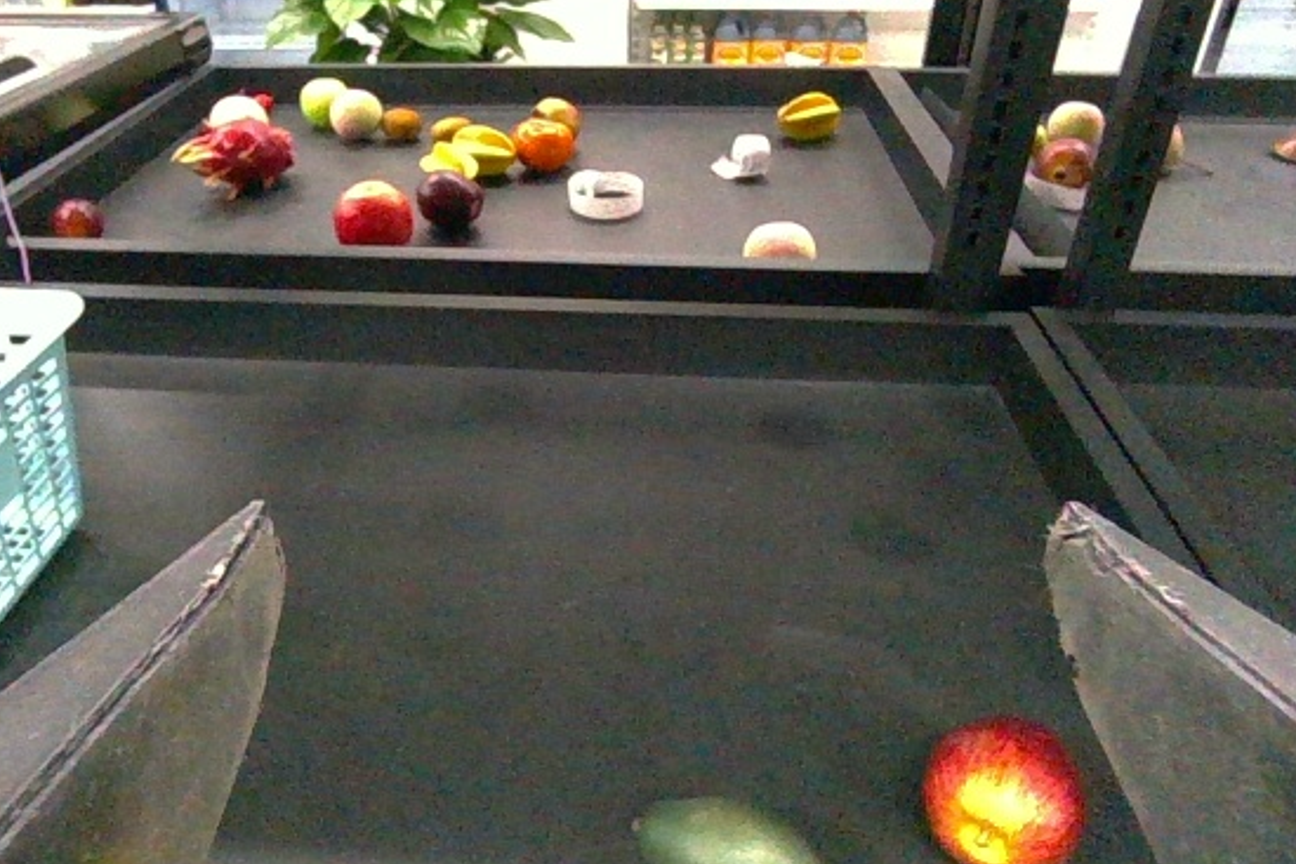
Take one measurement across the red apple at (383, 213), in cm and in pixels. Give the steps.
Real size ≈ 9.1 cm
Endpoints: (333, 213), (411, 213)
Size in the image = 411 - 333 = 78 px
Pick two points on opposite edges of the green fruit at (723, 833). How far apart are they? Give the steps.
Real size ≈ 8.3 cm
Endpoints: (637, 833), (795, 833)
Size in the image = 795 - 637 = 158 px
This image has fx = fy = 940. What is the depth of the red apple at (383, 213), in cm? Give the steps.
Depth = focal length * real size / size in the image = 940 * 9.1 / 78 = 109.7 cm
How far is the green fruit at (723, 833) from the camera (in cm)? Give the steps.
Depth = focal length * real size / size in the image = 940 * 8.3 / 158 = 49.4 cm
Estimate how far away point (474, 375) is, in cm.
91.4
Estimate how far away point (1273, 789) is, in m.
0.071
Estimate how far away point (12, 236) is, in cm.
104.2
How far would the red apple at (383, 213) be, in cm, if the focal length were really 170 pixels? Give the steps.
Depth = focal length * real size / size in the image = 170 * 9.1 / 78 = 19.8 cm
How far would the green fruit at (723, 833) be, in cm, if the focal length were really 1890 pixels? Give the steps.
Depth = focal length * real size / size in the image = 1890 * 8.3 / 158 = 99.3 cm
